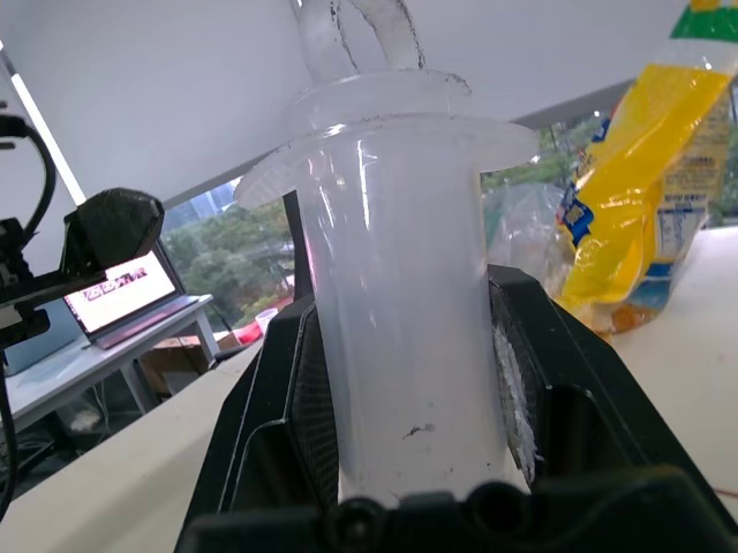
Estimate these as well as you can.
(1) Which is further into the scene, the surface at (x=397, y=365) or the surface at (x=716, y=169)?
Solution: The surface at (x=716, y=169)
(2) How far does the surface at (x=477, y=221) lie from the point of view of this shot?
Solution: Approx. 8.2 centimetres
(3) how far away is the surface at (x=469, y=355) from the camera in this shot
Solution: Approx. 8.0 centimetres
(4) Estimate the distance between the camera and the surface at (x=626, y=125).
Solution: Approx. 37.5 centimetres
